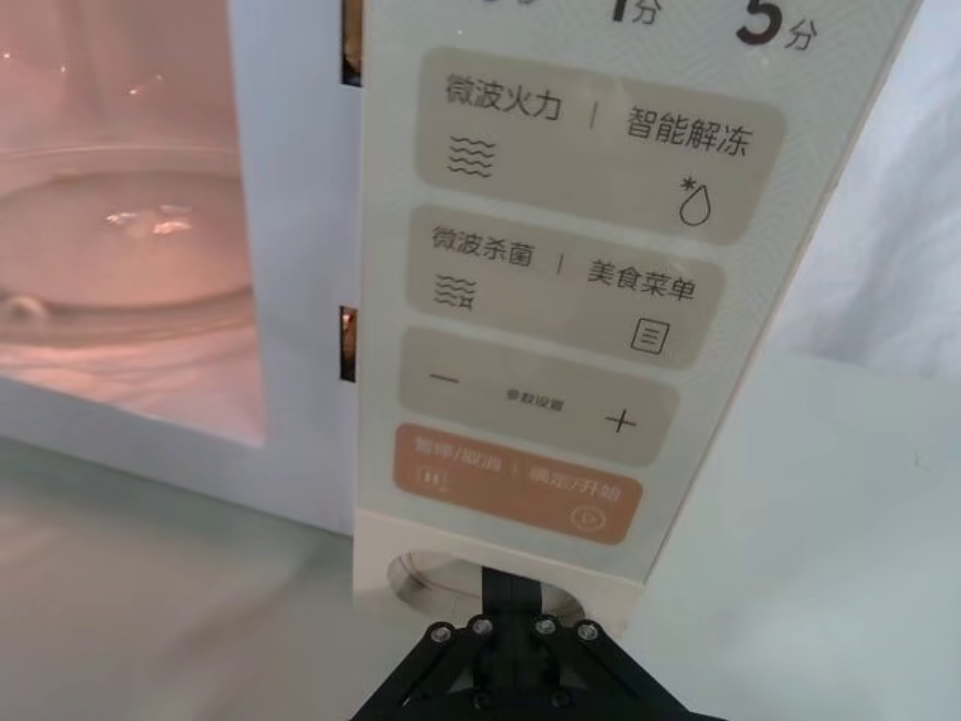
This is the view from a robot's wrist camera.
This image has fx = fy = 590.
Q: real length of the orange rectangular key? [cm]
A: 5.9 centimeters
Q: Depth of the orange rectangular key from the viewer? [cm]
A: 14.0 centimeters
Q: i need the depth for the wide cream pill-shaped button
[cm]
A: 17.0 centimeters
